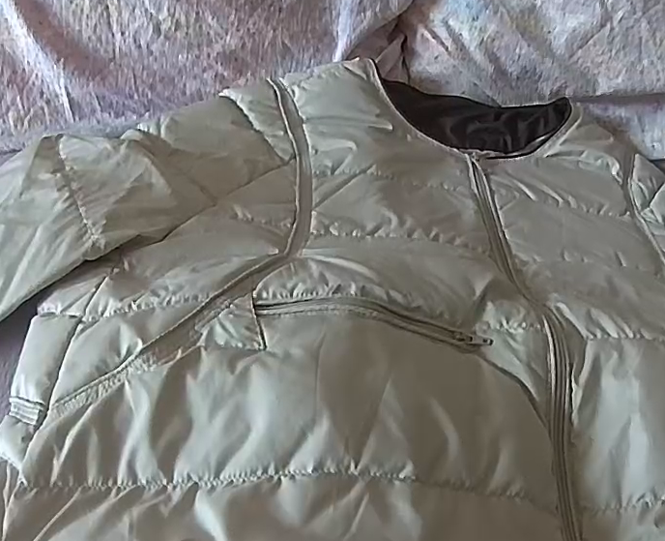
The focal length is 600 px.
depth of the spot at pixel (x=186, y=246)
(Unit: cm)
36.6 centimetres
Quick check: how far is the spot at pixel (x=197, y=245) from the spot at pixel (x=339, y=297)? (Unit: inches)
4.4 inches
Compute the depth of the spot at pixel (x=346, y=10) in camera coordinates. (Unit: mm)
541 millimetres
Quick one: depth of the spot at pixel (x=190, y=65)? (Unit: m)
0.552 metres
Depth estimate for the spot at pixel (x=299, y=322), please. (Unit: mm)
287 millimetres
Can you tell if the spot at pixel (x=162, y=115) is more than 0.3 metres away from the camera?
yes
